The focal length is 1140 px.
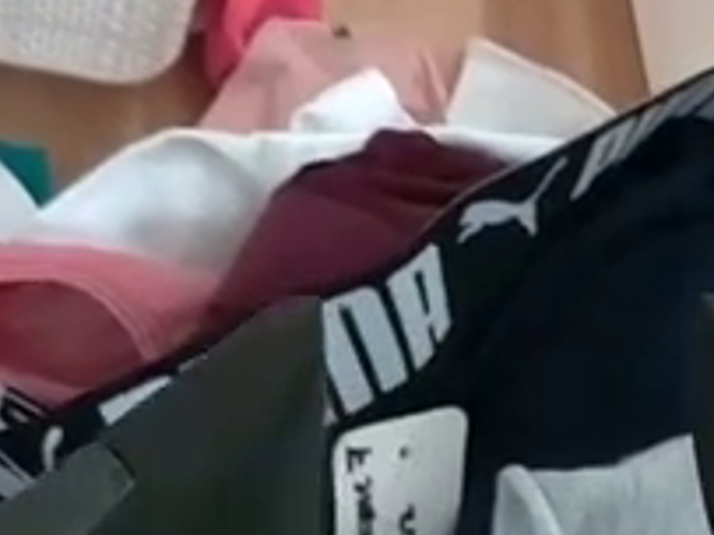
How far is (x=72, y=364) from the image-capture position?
298 millimetres

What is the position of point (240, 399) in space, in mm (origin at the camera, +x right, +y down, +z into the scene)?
(-8, 9, 83)

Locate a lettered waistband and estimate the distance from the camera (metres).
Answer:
(501,219), 0.252 metres

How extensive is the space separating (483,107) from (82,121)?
145mm

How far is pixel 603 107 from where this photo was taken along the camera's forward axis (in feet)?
1.479

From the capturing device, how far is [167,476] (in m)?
0.072

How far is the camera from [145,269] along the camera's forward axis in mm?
294

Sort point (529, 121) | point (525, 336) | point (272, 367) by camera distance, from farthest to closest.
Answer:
point (529, 121) → point (525, 336) → point (272, 367)

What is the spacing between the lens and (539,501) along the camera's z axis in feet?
0.685

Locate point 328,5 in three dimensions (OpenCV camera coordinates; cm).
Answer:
(-1.1, -10.5, 44.9)

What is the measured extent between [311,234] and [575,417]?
0.077 metres

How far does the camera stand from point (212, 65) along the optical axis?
0.404 meters

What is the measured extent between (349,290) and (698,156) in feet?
0.351

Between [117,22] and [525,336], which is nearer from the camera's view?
[525,336]

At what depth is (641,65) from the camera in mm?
472

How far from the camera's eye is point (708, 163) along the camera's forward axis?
284 millimetres

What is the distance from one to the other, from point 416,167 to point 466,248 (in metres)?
0.056

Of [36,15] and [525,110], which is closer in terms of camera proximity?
[36,15]
